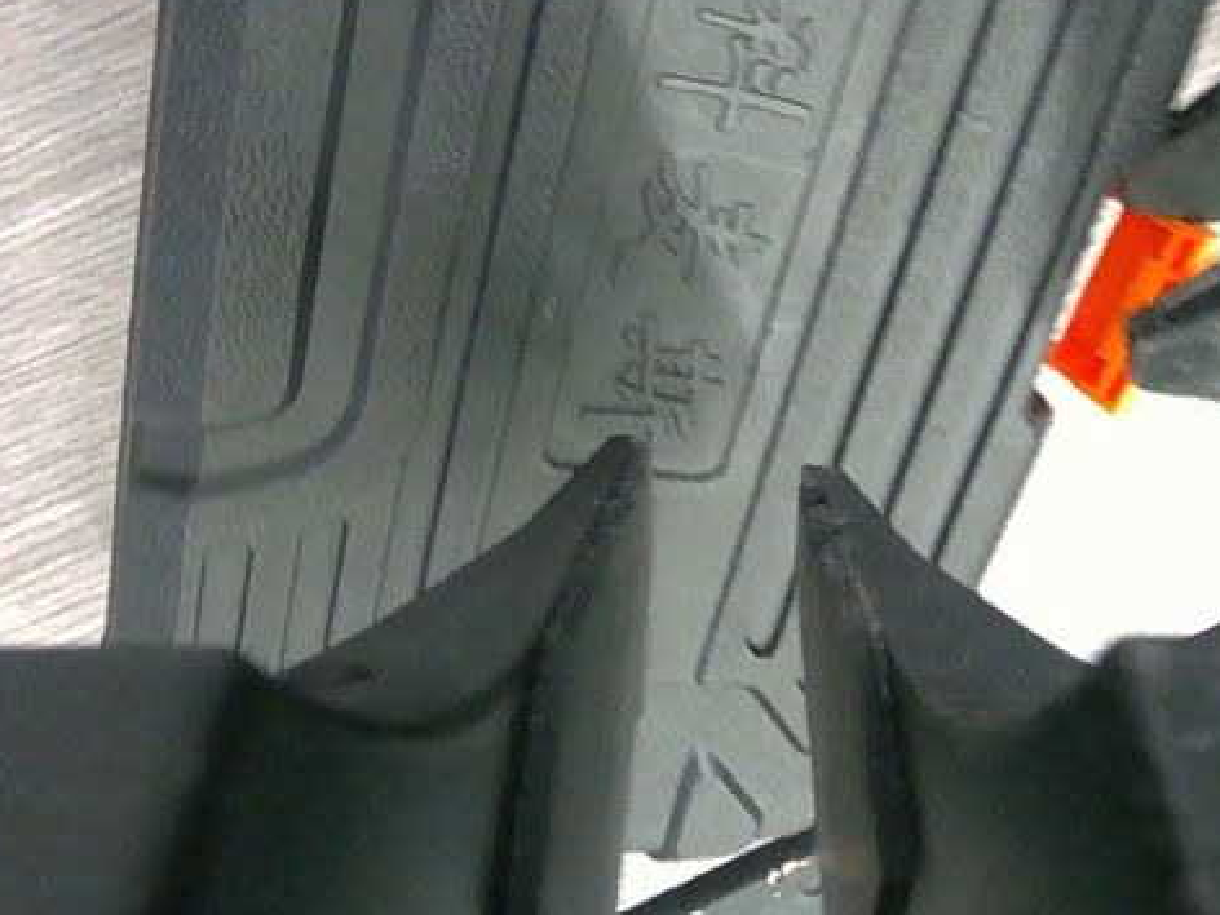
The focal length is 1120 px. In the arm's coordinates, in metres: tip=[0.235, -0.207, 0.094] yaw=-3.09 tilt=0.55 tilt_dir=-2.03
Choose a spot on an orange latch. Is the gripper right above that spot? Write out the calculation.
Orange latch: at (1154, 254)
Going straight down, the gripper lands at: (680, 417)
Offset right in the picture: about 0.088 m
Offset up in the picture: about 0.013 m
Picture right, in the arm's axes = (cos(yaw), sin(yaw)) = (cos(-3.09), sin(-3.09)) = (-0.999, -0.052)
Picture up, in the arm's axes = (-sin(yaw), cos(yaw)) = (0.052, -0.999)
Move = offset right * picture right + offset up * picture up = 0.088 * (-0.999, -0.052) + 0.013 * (0.052, -0.999) = (-0.087, -0.018) m
Goal = tip + move = (0.235, -0.207) + (-0.087, -0.018) = (0.148, -0.225) m
Length of the move = sqrt((-0.087)^2 + (-0.018)^2) = 0.089 m
Lined up (within 0.02 m)? 0.089 >= 0.02, so no
